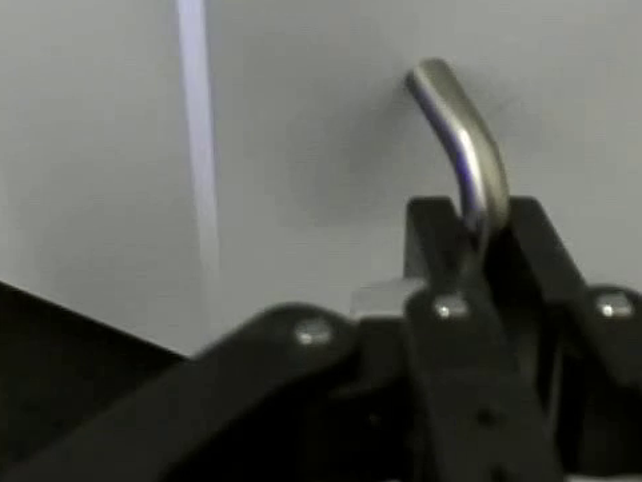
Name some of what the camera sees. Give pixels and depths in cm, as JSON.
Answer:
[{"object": "curved metal handle", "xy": [457, 127], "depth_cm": 14.5}, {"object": "white panel", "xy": [633, 46], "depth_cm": 15.9}]

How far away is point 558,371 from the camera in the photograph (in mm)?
134

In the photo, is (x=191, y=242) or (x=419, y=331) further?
(x=191, y=242)

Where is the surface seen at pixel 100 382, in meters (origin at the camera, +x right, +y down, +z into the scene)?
(-0.248, 0.158, 1.112)

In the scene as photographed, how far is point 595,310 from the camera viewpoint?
0.420 feet

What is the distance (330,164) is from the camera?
0.526ft

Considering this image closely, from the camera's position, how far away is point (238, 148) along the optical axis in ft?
0.500

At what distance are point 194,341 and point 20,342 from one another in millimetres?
296

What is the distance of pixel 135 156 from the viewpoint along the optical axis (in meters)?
0.730

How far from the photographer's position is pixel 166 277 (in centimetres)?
86.0

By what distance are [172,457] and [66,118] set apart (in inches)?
26.07

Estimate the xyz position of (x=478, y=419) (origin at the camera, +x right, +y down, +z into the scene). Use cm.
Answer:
(1.5, 1.7, 9.9)

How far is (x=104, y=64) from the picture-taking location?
25.84 inches

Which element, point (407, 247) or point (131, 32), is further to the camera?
point (131, 32)

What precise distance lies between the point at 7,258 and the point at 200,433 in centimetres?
90.2

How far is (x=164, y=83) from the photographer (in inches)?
25.48

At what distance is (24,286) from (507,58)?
90.1cm
